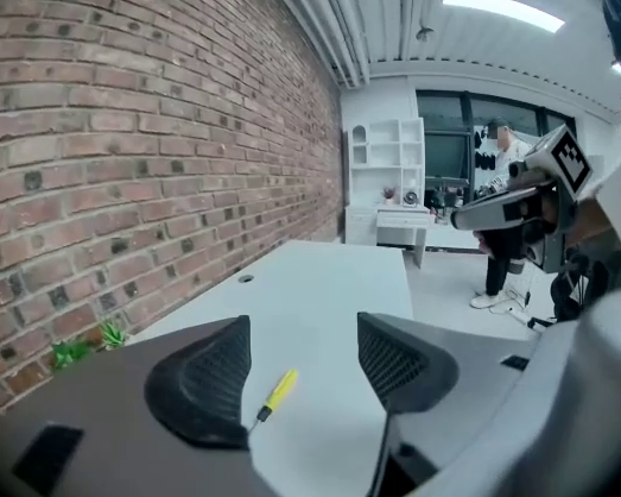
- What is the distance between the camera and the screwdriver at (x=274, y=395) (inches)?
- I'd say 9.3 in.
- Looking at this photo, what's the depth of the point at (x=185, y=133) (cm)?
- I'd estimate 38.6 cm.
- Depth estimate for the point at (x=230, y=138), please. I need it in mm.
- It's about 549 mm away.
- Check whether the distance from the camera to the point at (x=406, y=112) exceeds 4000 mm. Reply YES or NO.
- NO
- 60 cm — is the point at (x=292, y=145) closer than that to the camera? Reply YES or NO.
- NO
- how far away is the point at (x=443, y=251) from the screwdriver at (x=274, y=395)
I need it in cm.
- Somewhere around 308.2 cm.
